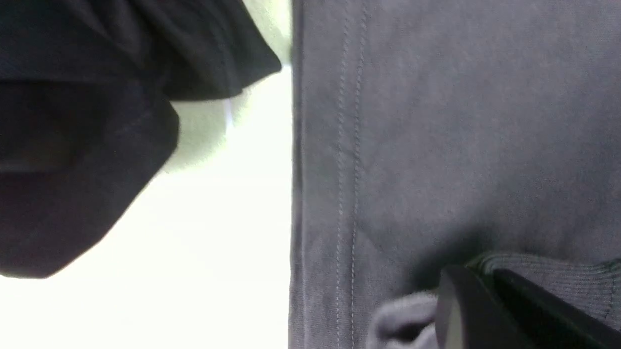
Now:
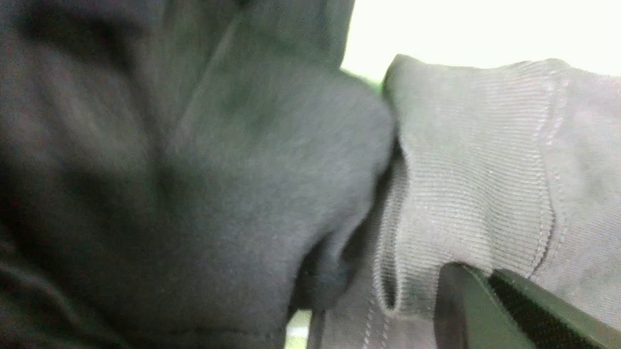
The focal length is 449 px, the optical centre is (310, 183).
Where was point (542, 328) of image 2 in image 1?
on the gripper
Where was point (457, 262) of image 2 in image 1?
moved
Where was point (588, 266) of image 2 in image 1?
out of view
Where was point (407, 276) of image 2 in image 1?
out of view
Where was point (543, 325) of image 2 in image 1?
on the gripper
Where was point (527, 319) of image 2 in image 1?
on the gripper
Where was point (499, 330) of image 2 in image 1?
on the gripper
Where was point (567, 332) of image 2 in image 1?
on the gripper
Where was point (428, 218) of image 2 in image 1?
out of view
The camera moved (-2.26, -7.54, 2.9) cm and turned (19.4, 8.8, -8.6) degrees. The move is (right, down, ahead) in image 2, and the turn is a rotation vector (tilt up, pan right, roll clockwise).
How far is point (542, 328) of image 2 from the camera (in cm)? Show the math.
In image 1: it moves with the camera, so can't triangulate
Depth ~ 8.9 cm
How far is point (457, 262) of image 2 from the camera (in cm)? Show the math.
In image 1: it moved, so can't triangulate
Depth ~ 11.7 cm
